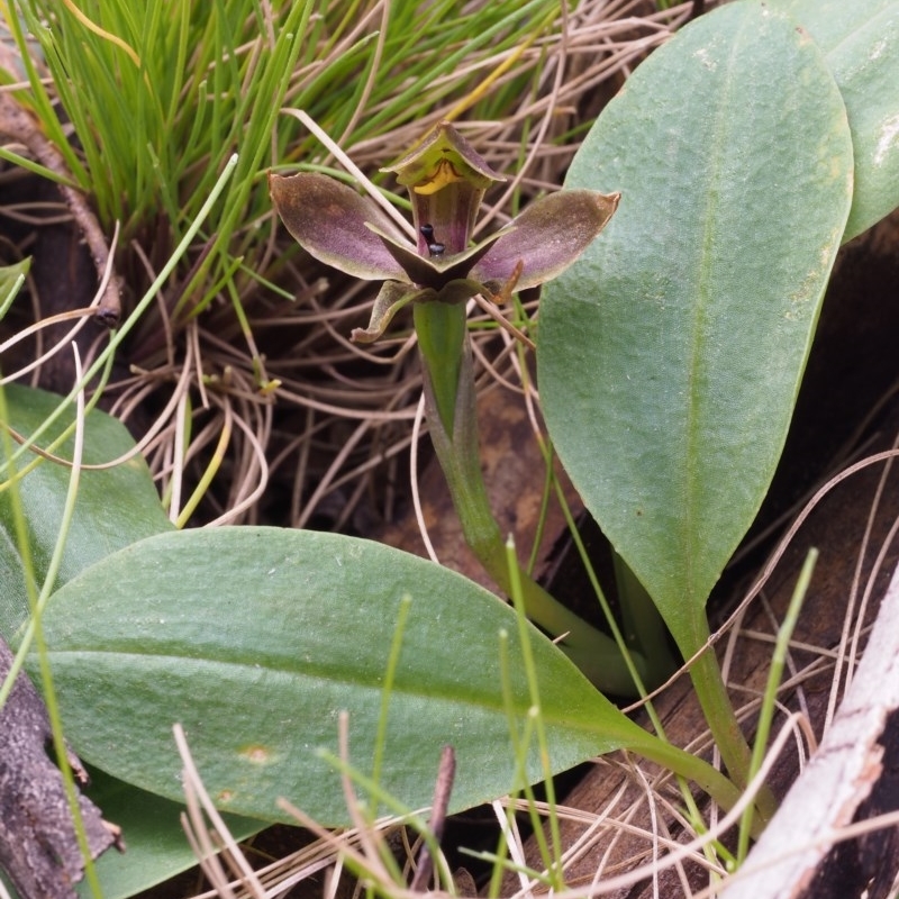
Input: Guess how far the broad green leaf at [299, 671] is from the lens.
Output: I'd say 13.5 cm.
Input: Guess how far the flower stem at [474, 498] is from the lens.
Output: I'd say 15.1 cm.
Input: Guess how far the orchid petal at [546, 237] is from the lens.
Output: I'd say 14.4 cm.
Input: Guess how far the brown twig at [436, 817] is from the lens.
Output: I'd say 11.6 cm.
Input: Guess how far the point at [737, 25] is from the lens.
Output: I'd say 15.4 cm.
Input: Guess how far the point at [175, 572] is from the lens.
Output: I'd say 13.6 cm.
